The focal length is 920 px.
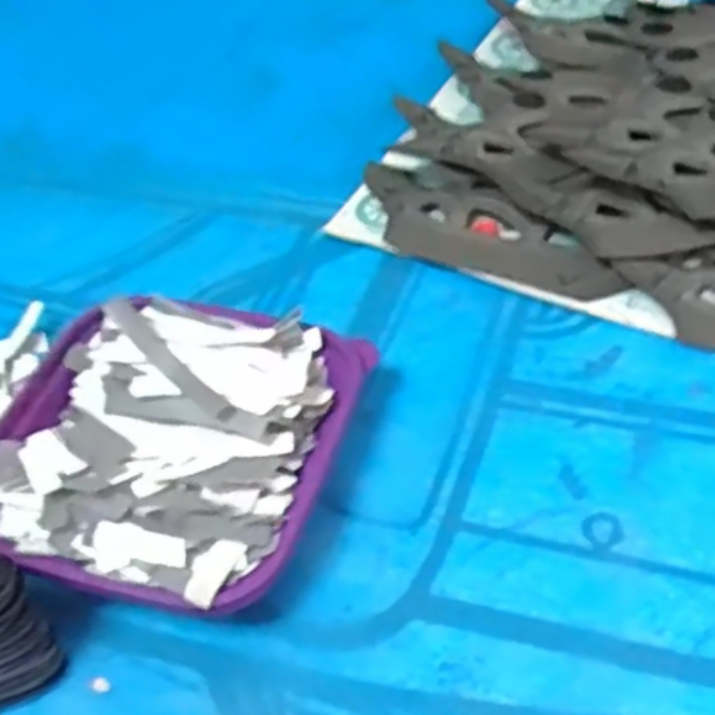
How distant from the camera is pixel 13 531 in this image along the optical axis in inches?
18.55

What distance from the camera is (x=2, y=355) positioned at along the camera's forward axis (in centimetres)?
59.6

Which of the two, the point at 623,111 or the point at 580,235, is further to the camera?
the point at 623,111

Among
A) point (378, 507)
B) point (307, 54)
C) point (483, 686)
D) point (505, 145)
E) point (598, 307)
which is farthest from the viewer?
point (307, 54)

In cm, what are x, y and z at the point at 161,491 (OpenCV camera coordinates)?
(-9.9, 6.8, 46.3)

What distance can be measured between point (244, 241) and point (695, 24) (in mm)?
418

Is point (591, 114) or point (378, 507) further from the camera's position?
point (591, 114)

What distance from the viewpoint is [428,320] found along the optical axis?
58.8 centimetres

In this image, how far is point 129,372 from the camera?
0.51 meters

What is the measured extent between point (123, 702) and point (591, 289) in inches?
14.24

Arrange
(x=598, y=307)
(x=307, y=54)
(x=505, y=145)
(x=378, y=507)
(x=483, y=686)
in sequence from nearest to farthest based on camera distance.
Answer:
(x=483, y=686) → (x=378, y=507) → (x=598, y=307) → (x=505, y=145) → (x=307, y=54)

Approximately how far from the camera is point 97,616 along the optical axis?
458 millimetres

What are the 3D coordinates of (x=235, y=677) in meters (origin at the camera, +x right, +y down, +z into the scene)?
(-0.058, 0.153, 0.431)

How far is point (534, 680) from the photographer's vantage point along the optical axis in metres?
0.41

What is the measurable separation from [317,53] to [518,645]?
600mm

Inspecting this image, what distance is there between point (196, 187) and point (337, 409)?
27.3cm

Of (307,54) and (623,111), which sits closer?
(623,111)

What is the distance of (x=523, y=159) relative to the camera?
0.65m

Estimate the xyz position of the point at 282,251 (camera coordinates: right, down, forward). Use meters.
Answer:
(-0.052, -0.073, 0.646)

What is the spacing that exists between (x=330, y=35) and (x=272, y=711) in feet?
2.07

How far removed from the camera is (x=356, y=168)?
687mm

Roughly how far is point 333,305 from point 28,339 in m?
0.20

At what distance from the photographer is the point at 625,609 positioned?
43.0 centimetres
